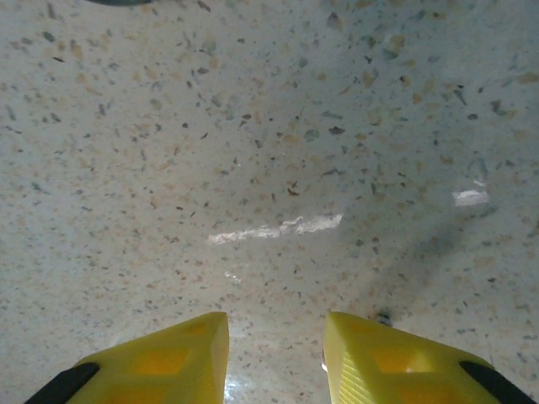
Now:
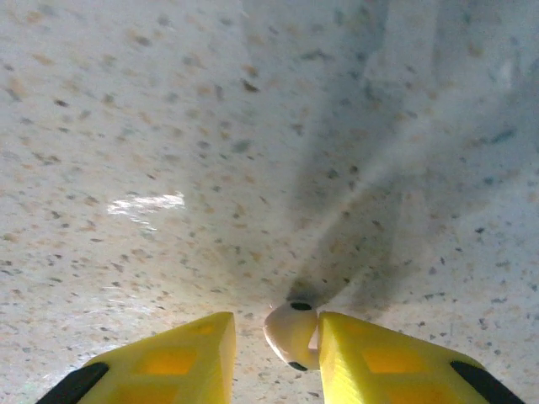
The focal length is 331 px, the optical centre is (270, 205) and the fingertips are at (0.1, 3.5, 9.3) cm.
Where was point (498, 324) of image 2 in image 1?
[537, 358]
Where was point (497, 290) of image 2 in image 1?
[524, 328]
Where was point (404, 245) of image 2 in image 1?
[428, 291]
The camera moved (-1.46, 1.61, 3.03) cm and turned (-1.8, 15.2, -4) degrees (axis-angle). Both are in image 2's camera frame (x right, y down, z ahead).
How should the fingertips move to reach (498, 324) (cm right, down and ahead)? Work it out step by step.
Match in image 1: (537, 358)
Lens distortion: small
Without the rotation = (537, 358) rotated by (1.8, -15.2, 4) degrees = (404, 337)
Shift in x = 404 − 498 = -94 px
Pixels from centre = 404 − 270 = 134 px
Depth = (focal length × move right − pixels from centre × move ahead) / shift = (331 × (-1.46) − 134 × 3.03) / (-94) = (-483.26 − 406.02) / (-94) = -889.28 / (-94) = 9.5 cm
Right of the camera = (x − centre x) × depth / focal length = (498 − 270) × 9.5 / 331 = 6.5 cm
Down from the camera = (y − centre y) × depth / focal length = (324 − 205) × 9.5 / 331 = 3.4 cm
Offset = (right, down, depth) − fingertips = (6.5, 3.4, 9.5) − (0.1, 3.5, 9.3) = (6.4, -0.1, 0.2) cm
Between the fingers? no
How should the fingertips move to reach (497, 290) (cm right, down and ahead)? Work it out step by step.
Match in image 1: (524, 328)
Lens distortion: small
Without the rotation = (524, 328) rotated by (1.8, -15.2, 4) degrees = (397, 312)
Shift in x = 397 − 497 = -100 px
Pixels from centre = 397 − 270 = 127 px
Depth = (focal length × move right − pixels from centre × move ahead) / shift = (331 × (-1.46) − 127 × 3.03) / (-100) = (-483.26 − 384.81) / (-100) = -868.07 / (-100) = 8.7 cm
Right of the camera = (x − centre x) × depth / focal length = (497 − 270) × 8.7 / 331 = 6.0 cm
Down from the camera = (y − centre y) × depth / focal length = (290 − 205) × 8.7 / 331 = 2.2 cm
Offset = (right, down, depth) − fingertips = (6.0, 2.2, 8.7) − (0.1, 3.5, 9.3) = (5.9, -1.3, -0.6) cm
Between the fingers? no
